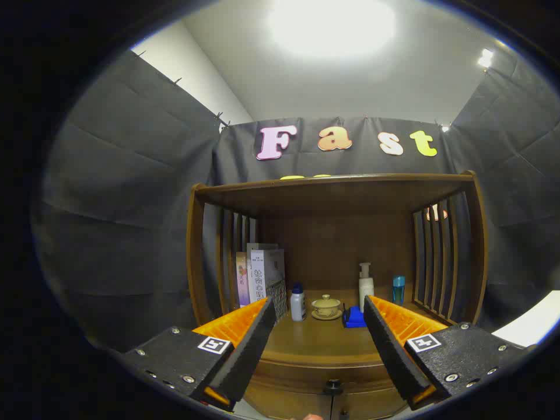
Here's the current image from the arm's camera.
Question: How far away does the pump bottle seen at (366, 286) sit from the point where this was shot? (in meters) A rough figure will do.
Answer: Around 0.46m

Question: If I'm looking through this camera, how far away is pixel (259, 108)? (in meters) A rough figure will do.
Answer: Around 2.75m

Question: What's the distance from my viewpoint to the countertop seen at (318, 344)? (in meters) A rough figure will do.
Answer: Around 0.31m

Question: Distance of the wooden cabinet seen at (335, 198) from the lens? (in meters) A rough figure will do.
Answer: Around 0.38m

Question: the depth at the blue cap seen at (297, 289)? (in meters) A rough figure will do.
Answer: Around 0.47m

